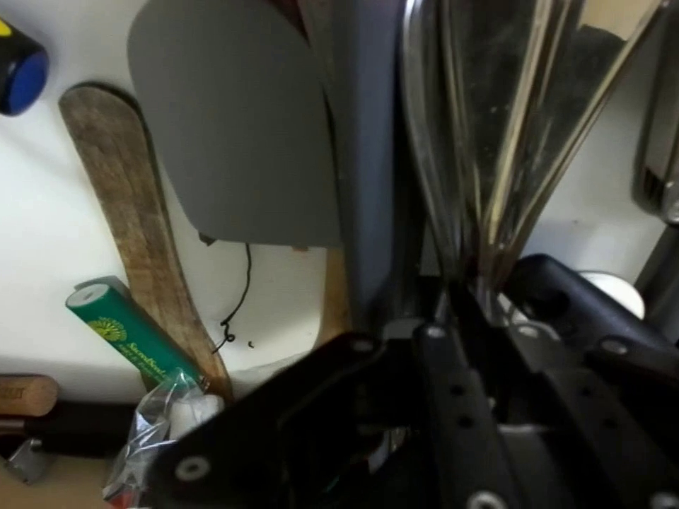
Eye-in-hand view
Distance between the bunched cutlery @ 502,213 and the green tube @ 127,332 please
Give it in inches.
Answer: 6.9 inches
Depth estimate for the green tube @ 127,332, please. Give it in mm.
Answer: 235 millimetres
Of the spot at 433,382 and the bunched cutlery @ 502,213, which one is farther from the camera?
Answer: the bunched cutlery @ 502,213
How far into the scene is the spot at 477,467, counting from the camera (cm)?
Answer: 7.5 centimetres
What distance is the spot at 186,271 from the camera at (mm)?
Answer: 225 millimetres
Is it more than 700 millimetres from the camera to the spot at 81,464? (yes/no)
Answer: no
